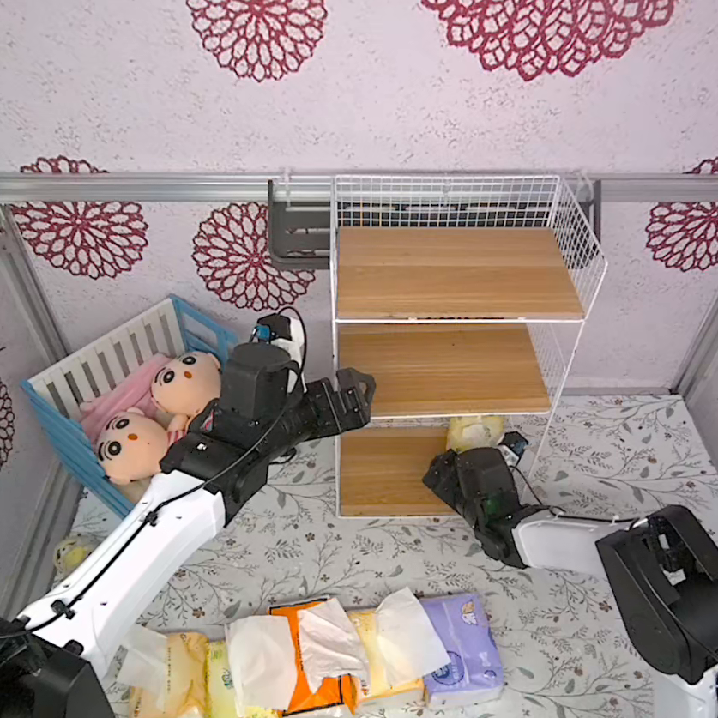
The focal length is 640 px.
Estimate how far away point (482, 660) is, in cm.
86.0
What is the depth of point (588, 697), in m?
0.875
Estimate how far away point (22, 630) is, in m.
0.446
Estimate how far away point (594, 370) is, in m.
1.262
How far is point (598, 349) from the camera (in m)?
1.230
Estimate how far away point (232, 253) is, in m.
1.059
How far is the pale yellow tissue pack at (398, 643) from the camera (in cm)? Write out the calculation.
Real size ≈ 10.5 cm
Edge pixels: (359, 649), (436, 637)
Size in the image = √((436 - 359)² + (649 - 637)²) = 78 px
Depth = focal length × real size / size in the image = 640 × 10.5 / 78 = 86.2 cm
